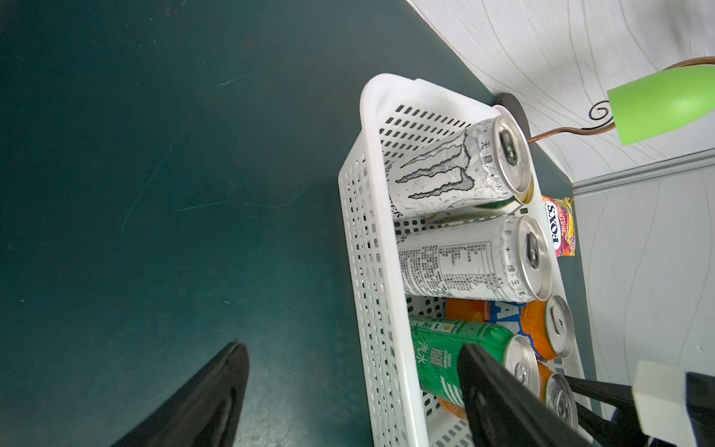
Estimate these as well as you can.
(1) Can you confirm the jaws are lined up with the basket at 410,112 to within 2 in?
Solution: nope
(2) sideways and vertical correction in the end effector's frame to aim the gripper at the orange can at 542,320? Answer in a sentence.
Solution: The alignment correction needed for the orange can at 542,320 in gripper coordinates is 6.7 in to the right and 3.7 in down.
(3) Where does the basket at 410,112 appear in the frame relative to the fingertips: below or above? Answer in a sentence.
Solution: In the frame, the basket at 410,112 is above the fingertips.
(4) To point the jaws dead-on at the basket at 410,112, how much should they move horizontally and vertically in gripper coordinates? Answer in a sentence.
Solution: Aligning the claw with the basket at 410,112 in the end effector's frame takes 1.9 in to the right and 2.6 in up.
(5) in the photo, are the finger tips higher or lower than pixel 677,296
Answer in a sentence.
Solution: The finger tips are lower in the photo.
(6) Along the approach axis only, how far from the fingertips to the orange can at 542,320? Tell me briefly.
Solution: 3.9 in or so.
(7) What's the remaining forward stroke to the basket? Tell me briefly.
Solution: 6.6 in from the fingertips.
